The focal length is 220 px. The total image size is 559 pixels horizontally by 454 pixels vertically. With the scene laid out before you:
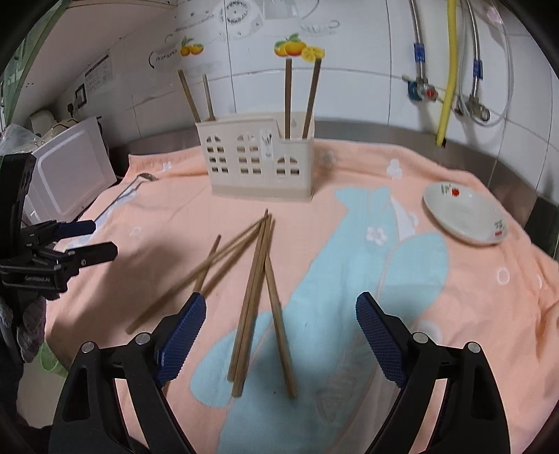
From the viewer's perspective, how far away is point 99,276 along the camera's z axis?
248mm

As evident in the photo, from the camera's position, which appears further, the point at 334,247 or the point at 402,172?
the point at 402,172

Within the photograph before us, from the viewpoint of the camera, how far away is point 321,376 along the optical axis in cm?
15.2

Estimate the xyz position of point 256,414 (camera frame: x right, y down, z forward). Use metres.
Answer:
(-0.018, 0.143, 0.130)

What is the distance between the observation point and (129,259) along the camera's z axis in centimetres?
27.4

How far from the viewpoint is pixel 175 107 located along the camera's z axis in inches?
16.76

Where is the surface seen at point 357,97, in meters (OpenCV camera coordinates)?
(0.156, -0.279, 0.341)

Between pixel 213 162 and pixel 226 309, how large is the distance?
0.256 meters

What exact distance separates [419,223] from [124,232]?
1.700ft

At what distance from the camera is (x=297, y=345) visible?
0.177 meters

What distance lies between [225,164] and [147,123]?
367 mm

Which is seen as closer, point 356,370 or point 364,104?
point 356,370

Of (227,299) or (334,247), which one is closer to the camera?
(227,299)

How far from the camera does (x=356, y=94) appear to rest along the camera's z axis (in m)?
0.338

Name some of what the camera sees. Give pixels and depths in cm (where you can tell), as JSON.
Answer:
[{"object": "yellow hose", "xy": [452, 70]}, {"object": "white saucer", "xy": [465, 217]}, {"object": "metal ladle", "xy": [148, 176], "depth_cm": 45.0}, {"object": "peach towel", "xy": [472, 304]}, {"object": "white appliance", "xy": [66, 171]}, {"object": "cream utensil holder", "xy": [259, 164], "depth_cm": 32.7}]

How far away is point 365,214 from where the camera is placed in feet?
1.051

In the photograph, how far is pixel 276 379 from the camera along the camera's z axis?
155 millimetres

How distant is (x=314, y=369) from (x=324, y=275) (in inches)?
4.25
